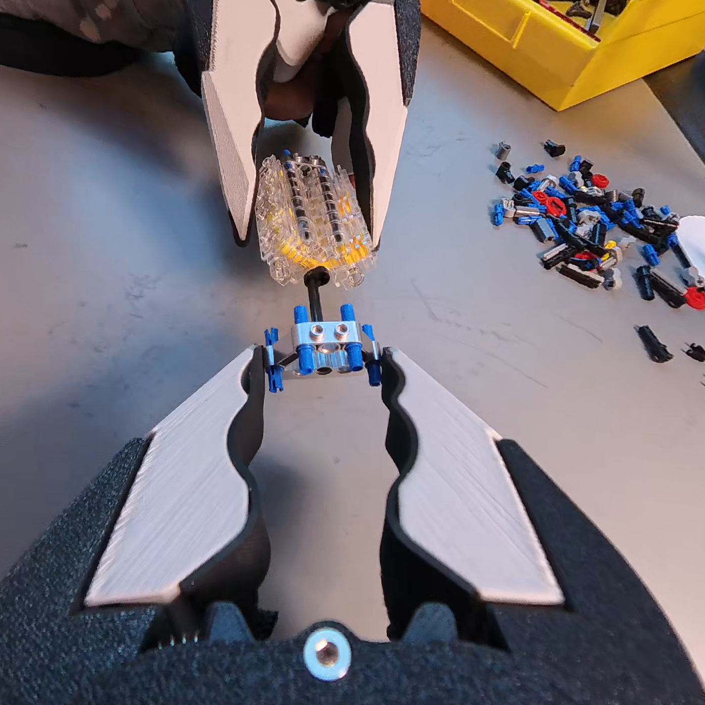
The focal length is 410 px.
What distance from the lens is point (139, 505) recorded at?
7.2 cm

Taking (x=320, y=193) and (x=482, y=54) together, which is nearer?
(x=320, y=193)

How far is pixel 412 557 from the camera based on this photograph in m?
0.067

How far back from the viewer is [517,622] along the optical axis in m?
0.057

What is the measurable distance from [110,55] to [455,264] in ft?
0.895

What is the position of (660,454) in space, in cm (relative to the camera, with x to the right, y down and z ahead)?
(15.5, 5.3, 21.2)

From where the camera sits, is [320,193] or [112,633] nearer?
[112,633]

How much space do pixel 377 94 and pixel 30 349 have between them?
195 mm

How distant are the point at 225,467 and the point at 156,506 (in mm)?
15

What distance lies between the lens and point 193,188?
0.251 metres

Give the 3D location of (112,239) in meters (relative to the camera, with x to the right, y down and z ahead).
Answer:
(-0.131, -0.060, 0.219)

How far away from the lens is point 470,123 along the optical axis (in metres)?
0.347

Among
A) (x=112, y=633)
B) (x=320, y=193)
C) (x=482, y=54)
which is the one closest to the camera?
(x=112, y=633)

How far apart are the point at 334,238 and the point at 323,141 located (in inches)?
6.15

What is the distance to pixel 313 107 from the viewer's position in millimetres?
256

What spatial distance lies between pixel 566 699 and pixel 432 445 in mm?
51

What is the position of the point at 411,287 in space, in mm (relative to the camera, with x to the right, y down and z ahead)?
(33, -36, 242)

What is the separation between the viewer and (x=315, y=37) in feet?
0.692

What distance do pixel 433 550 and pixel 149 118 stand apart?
0.319 m

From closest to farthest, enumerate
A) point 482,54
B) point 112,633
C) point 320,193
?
1. point 112,633
2. point 320,193
3. point 482,54

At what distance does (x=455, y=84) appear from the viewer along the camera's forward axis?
14.81 inches

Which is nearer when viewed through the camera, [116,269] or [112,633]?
[112,633]

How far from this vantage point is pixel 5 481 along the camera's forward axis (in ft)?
0.477
